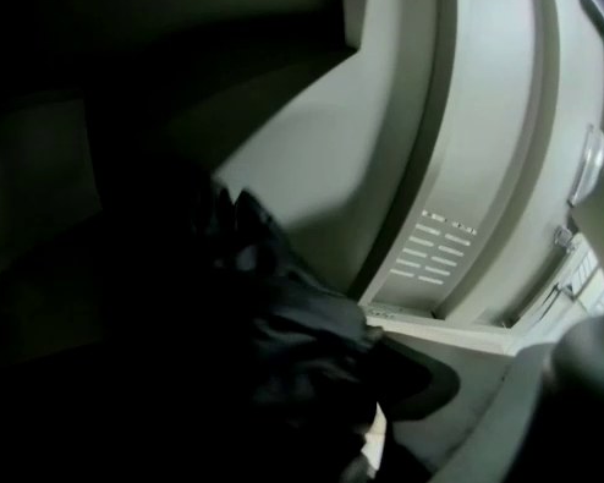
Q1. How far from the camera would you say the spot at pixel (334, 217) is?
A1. That's 151 mm.

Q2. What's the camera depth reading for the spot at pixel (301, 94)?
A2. 107 mm.

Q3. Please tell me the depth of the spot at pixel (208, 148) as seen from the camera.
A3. About 135 mm from the camera.

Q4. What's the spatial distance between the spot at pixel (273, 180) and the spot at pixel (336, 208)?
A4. Looks like 56 mm.

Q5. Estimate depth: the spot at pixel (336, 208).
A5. Roughly 147 mm.

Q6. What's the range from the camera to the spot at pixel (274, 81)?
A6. Its depth is about 104 mm.

